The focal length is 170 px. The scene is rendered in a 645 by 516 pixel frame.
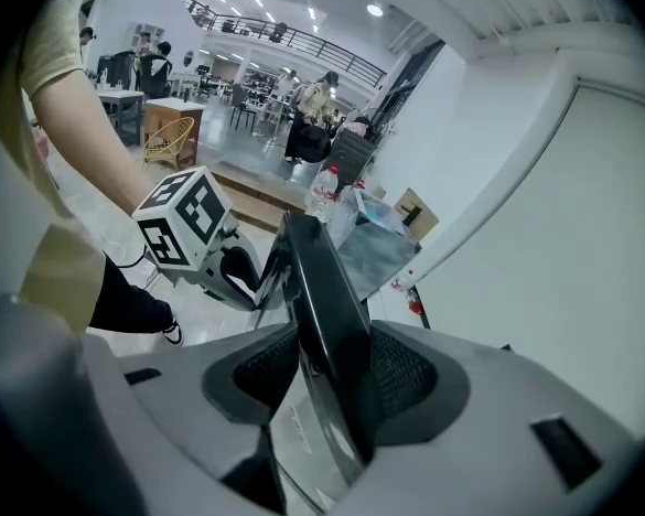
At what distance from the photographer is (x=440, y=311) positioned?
3.263 feet

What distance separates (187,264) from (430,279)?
4.649 feet

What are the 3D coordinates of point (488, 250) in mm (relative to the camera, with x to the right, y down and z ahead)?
(1030, -22, 763)

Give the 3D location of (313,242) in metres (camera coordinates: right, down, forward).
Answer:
(-0.007, -0.013, 0.135)

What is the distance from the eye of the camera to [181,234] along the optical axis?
0.400ft

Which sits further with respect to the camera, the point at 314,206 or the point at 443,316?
the point at 314,206

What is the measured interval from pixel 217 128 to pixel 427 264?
3.949 meters

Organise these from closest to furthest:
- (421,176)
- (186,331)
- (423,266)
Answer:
1. (186,331)
2. (423,266)
3. (421,176)

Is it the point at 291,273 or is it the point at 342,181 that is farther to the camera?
the point at 342,181

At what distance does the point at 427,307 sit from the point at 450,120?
5.594ft

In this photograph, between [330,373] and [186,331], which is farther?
[186,331]

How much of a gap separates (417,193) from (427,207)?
263 mm

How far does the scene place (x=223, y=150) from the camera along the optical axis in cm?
199.6

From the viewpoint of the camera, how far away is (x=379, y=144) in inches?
98.07

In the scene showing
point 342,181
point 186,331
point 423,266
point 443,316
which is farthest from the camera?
point 342,181

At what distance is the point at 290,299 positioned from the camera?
129 mm

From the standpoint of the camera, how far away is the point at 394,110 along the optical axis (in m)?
2.992

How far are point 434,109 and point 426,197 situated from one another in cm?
126.9

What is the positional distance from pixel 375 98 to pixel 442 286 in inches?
236.54

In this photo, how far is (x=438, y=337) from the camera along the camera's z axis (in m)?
0.076

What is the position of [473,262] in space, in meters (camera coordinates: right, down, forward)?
(0.977, 0.052, 0.853)

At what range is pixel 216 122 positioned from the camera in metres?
2.489

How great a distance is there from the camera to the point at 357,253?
1.095 meters
